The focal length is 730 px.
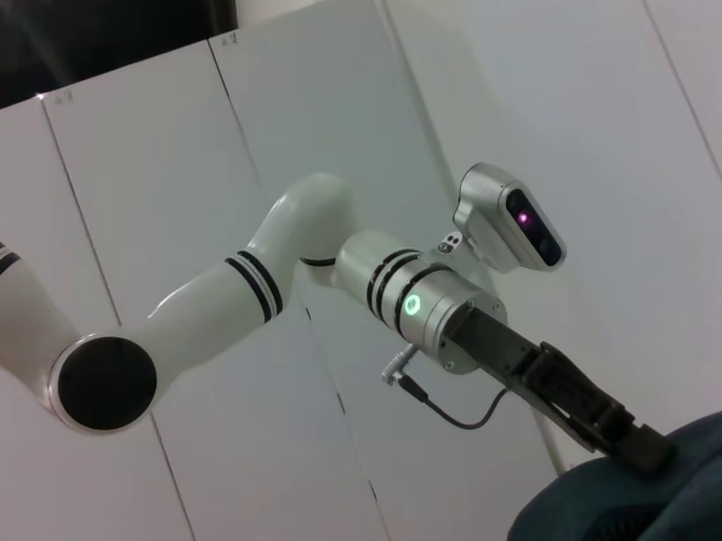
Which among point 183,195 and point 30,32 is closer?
point 183,195

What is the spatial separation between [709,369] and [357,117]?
929mm

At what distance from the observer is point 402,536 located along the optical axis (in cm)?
143.6

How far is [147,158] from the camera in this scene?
151.5cm

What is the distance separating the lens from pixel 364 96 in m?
1.535

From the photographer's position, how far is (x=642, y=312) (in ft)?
2.936

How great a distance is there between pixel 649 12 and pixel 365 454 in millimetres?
1002

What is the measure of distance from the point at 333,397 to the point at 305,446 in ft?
0.363

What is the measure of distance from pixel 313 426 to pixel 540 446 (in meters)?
0.447

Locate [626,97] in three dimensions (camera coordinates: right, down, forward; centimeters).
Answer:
(28.3, -18.4, 78.2)

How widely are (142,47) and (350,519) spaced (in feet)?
11.899

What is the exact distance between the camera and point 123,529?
1.429m

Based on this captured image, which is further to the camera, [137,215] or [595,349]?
[137,215]

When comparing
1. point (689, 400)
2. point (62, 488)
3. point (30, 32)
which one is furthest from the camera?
point (30, 32)

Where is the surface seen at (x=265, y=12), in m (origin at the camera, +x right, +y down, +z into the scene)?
(-0.370, -0.998, 2.864)

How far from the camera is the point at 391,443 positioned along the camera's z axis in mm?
1454

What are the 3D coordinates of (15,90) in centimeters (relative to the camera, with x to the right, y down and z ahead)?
(-194.1, -101.3, 419.9)

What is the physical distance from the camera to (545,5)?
87.7 cm

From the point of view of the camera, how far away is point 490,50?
1064 mm

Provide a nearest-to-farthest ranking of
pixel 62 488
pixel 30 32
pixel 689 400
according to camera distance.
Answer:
pixel 689 400 → pixel 62 488 → pixel 30 32

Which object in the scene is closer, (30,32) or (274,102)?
(274,102)

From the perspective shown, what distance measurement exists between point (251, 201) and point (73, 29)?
3232 millimetres

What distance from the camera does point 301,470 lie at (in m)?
1.449
